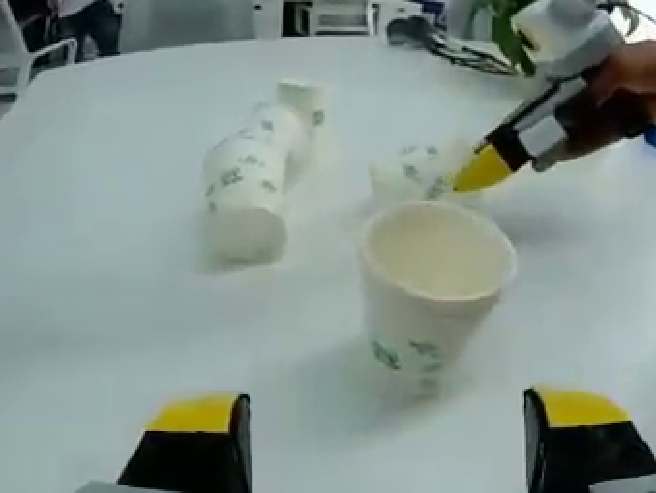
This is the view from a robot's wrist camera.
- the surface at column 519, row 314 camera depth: 27 cm
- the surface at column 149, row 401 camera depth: 21 cm
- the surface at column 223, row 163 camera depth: 31 cm
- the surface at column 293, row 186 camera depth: 40 cm
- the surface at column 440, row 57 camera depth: 97 cm
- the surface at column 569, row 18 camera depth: 23 cm
